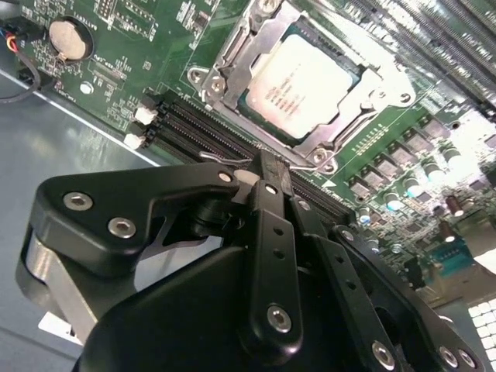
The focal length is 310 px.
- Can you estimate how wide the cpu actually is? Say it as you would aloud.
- Five centimetres.
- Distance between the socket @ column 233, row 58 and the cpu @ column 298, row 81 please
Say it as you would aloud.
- Three centimetres.
